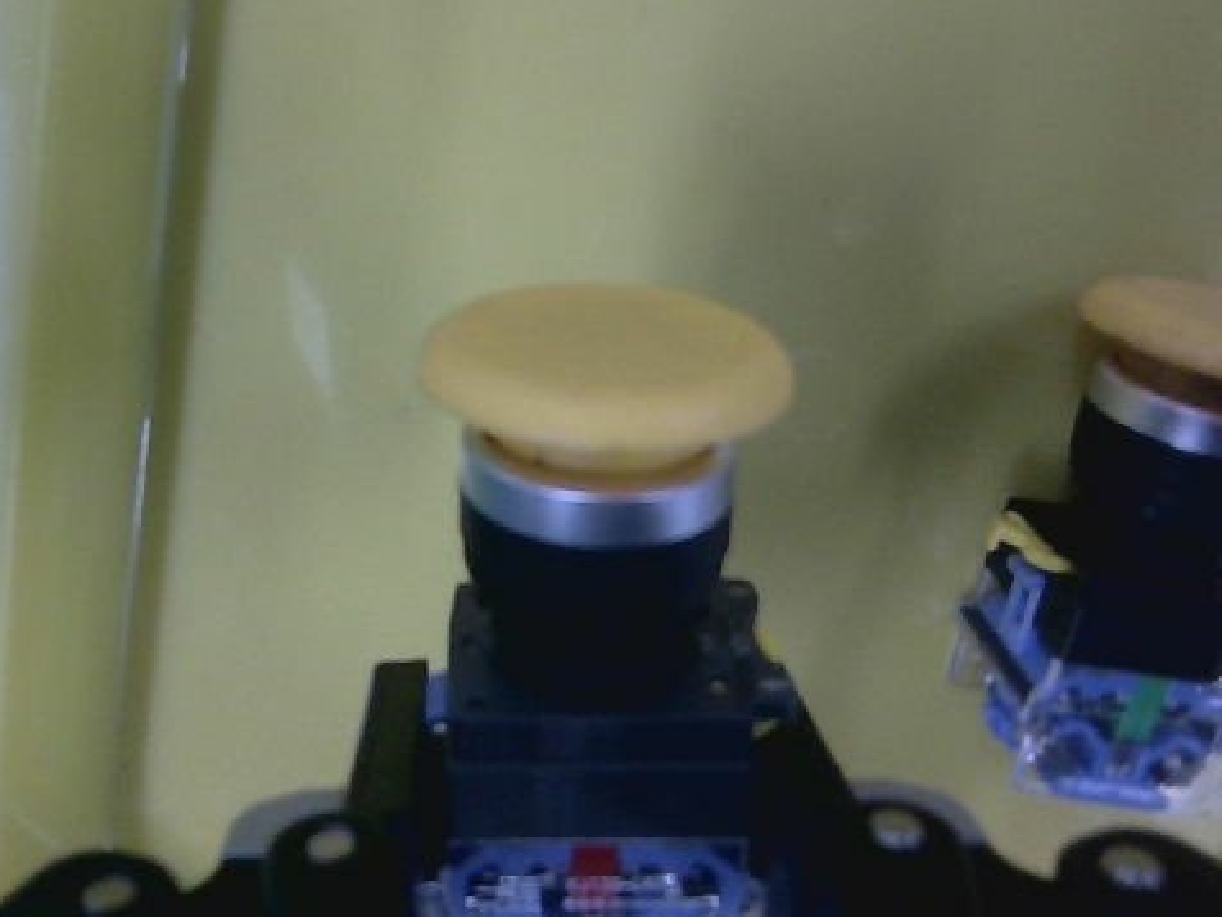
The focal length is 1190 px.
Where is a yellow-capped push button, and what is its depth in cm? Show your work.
Position in the image: (599, 378)
Opposite edges: (422, 378), (791, 378)
Span in pixels = 791 - 422 = 369 px
Actual span ≈ 4.4 cm
Distance from the camera = focal length * actual span / span in pixels = 1190 * 4.4 / 369 = 14.2 cm
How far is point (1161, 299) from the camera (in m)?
0.18
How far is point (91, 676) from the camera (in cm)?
19.7
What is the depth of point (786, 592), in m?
0.21
